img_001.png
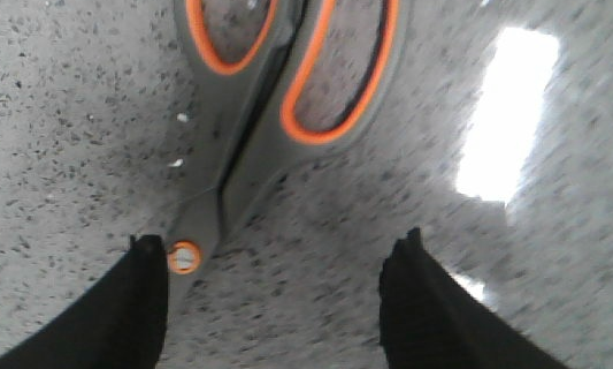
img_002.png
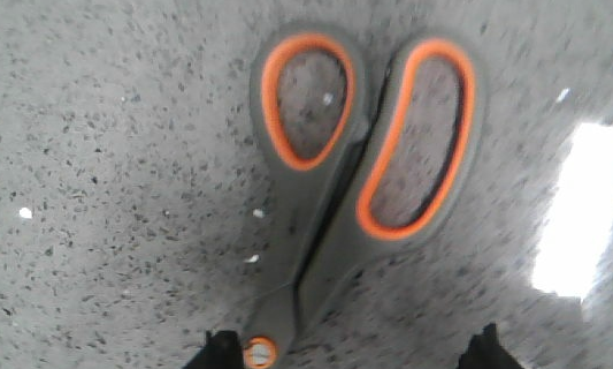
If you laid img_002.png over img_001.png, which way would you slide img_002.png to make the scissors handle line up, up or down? up
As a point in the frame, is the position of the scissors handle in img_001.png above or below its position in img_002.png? above
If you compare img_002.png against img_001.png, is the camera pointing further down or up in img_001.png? down
